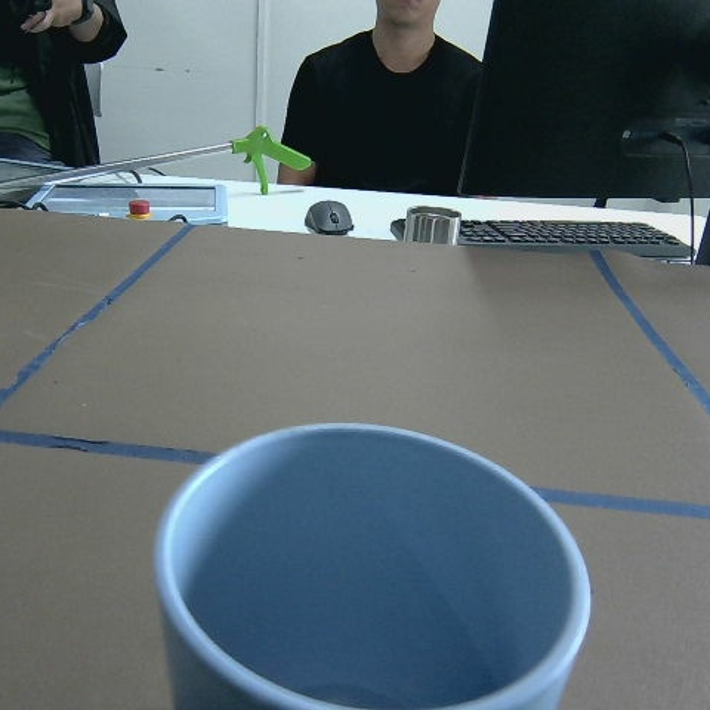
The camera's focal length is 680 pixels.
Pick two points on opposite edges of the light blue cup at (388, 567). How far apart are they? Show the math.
Real size ≈ 7.6 cm
Opposite edges: (157, 567), (585, 567)
Size in the image = 585 - 157 = 428 px
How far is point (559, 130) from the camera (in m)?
0.713
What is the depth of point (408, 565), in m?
0.169
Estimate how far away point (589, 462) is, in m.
0.347
